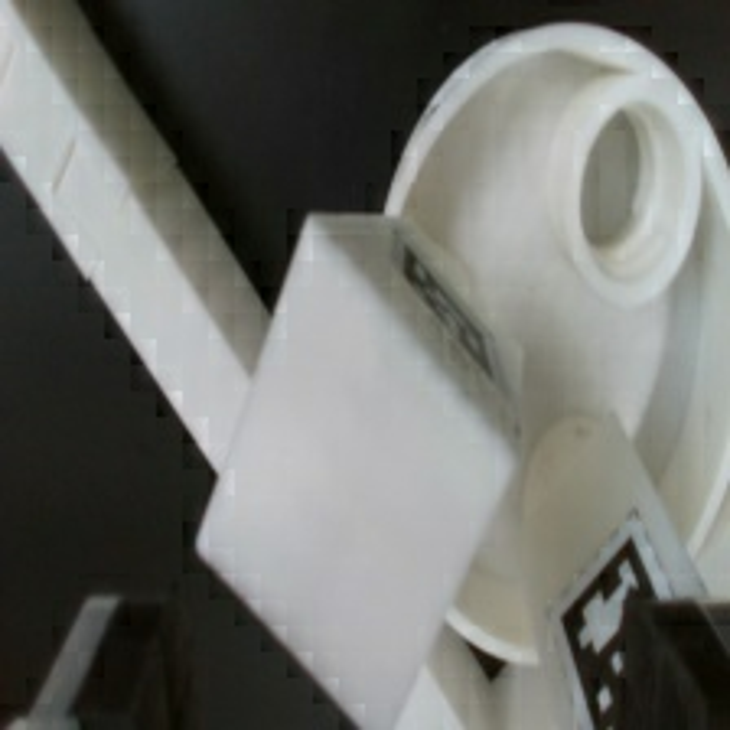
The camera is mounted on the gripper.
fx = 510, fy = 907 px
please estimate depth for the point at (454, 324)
Around 9.8 centimeters.
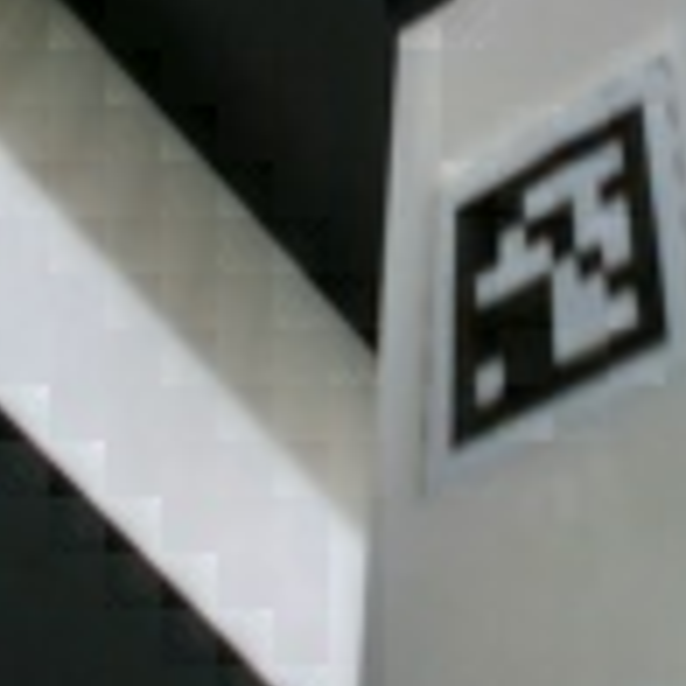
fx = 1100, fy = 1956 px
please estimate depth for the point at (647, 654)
Around 7.7 centimeters.
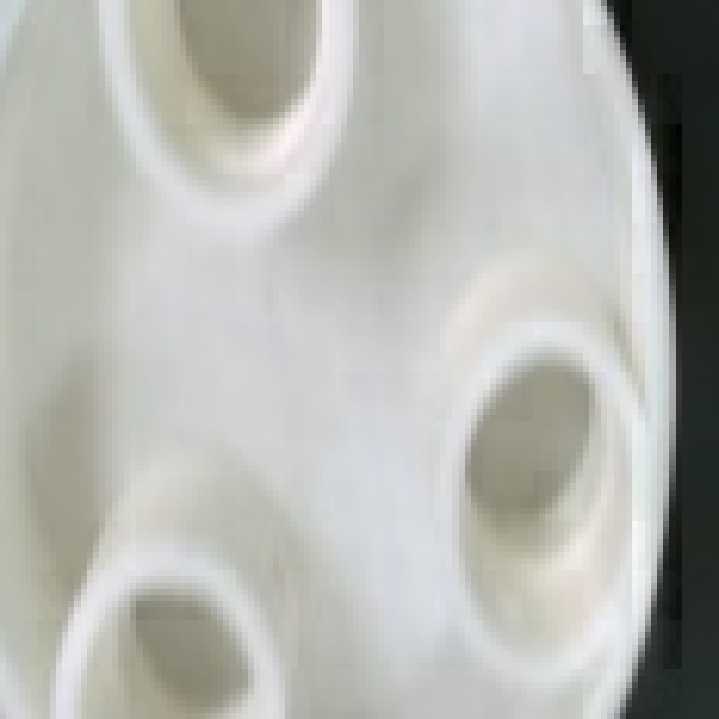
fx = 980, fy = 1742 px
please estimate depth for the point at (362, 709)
Around 16.6 centimeters.
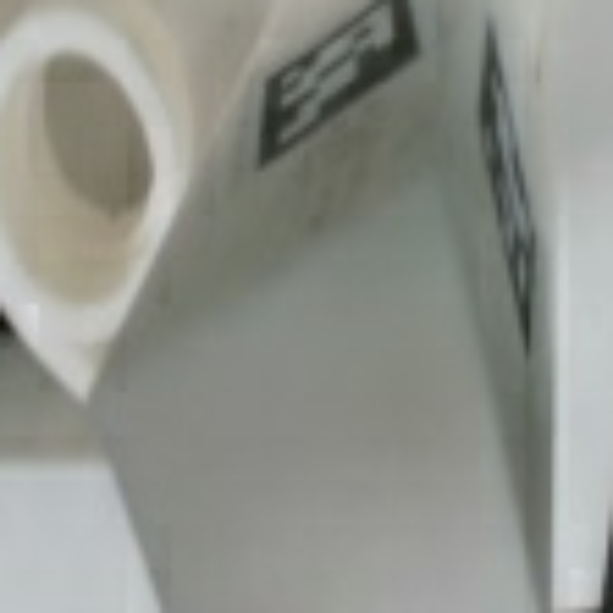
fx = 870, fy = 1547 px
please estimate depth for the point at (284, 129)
Around 10.3 centimeters.
